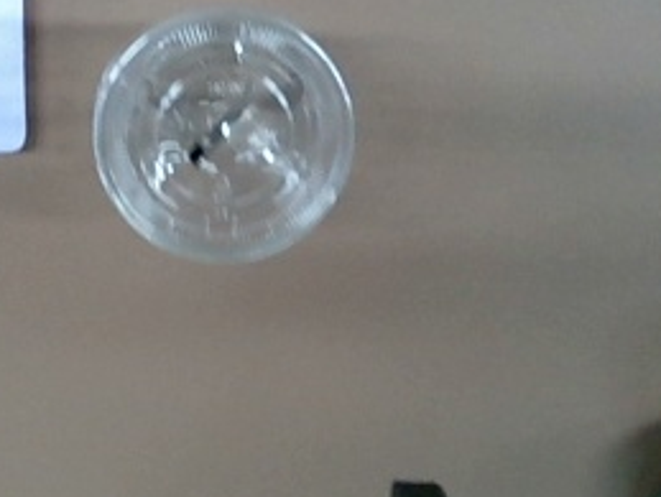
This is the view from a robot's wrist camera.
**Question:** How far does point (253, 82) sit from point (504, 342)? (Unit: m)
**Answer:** 0.279 m

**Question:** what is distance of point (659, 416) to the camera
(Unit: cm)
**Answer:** 62.2 cm

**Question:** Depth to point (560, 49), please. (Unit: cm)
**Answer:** 53.6 cm

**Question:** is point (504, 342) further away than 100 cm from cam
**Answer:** No

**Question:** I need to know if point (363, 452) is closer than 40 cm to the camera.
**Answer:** No

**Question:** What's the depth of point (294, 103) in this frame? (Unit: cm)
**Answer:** 37.4 cm

